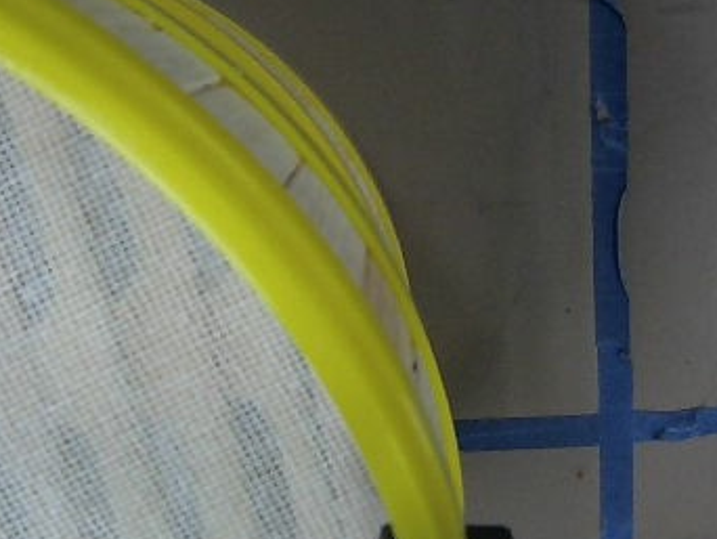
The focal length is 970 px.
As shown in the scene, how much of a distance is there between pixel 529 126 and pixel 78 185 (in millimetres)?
154

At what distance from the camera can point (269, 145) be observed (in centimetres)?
11.4

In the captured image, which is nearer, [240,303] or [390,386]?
[390,386]

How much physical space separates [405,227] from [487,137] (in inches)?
1.32

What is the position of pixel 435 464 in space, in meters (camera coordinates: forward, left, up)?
(0.120, -0.009, -0.024)

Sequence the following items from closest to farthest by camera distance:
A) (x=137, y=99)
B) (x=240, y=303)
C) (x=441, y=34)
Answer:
(x=137, y=99) → (x=240, y=303) → (x=441, y=34)

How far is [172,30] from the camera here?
0.12 m

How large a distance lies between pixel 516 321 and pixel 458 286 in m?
0.02

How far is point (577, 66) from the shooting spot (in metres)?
0.26

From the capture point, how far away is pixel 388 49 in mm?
262

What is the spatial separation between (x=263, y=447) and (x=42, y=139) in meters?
0.06

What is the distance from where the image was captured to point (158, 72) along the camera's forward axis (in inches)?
4.08

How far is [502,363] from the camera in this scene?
0.28 metres

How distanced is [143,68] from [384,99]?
167 mm

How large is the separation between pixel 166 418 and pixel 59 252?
0.097ft

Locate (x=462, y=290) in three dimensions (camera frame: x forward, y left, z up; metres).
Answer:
(0.276, -0.029, -0.006)

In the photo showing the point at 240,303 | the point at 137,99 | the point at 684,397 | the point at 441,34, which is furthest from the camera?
the point at 684,397

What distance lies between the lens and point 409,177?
0.27m

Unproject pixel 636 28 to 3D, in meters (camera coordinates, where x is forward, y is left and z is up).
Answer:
(0.259, -0.074, 0.065)

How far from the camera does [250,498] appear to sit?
5.87 inches

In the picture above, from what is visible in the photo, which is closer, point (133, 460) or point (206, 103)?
point (206, 103)

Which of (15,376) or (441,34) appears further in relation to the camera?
(441,34)

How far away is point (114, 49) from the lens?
0.331 feet
